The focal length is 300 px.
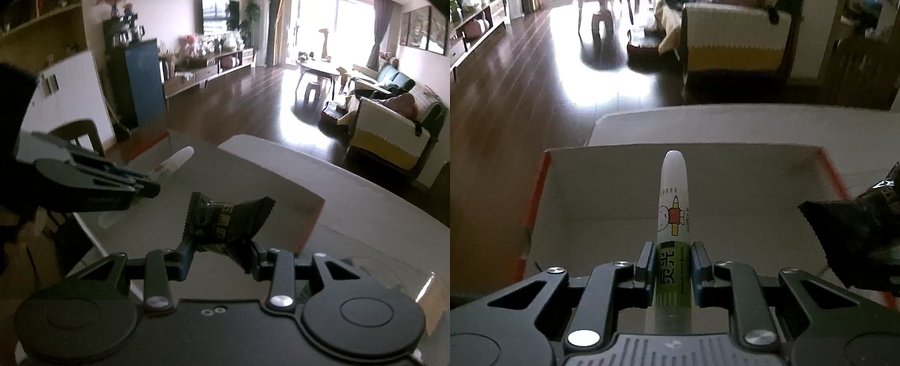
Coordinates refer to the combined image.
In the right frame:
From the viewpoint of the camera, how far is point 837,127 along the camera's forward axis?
50.3 centimetres

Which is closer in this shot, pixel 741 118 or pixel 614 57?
pixel 741 118

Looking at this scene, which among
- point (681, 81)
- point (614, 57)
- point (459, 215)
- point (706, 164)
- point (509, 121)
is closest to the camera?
point (706, 164)

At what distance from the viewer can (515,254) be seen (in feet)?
3.731

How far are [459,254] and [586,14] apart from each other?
3015 mm

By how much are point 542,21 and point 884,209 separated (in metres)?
4.098

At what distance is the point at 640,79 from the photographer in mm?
2136

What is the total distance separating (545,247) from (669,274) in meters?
0.147

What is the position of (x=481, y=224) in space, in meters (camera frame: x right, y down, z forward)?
(-0.911, 0.198, 1.208)

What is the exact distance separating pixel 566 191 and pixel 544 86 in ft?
6.823

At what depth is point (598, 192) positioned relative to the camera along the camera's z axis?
31.4 centimetres

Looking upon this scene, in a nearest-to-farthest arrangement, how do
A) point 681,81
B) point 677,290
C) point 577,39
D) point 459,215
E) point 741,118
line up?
1. point 677,290
2. point 741,118
3. point 459,215
4. point 681,81
5. point 577,39

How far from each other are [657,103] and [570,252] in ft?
5.613

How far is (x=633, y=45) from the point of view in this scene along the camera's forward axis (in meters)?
2.239

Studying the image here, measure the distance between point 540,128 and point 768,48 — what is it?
1.529 m

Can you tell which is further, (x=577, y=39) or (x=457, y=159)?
(x=577, y=39)

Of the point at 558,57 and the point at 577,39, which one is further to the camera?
the point at 577,39

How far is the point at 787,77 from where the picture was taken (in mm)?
1972

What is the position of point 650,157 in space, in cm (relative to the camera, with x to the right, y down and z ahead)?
(-2.4, -2.4, 28.8)

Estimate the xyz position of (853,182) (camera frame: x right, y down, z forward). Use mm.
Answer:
(274, -1, 407)

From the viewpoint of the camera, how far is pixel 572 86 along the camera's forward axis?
204.9cm

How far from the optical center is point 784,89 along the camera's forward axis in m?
2.044

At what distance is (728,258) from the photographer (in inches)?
12.29
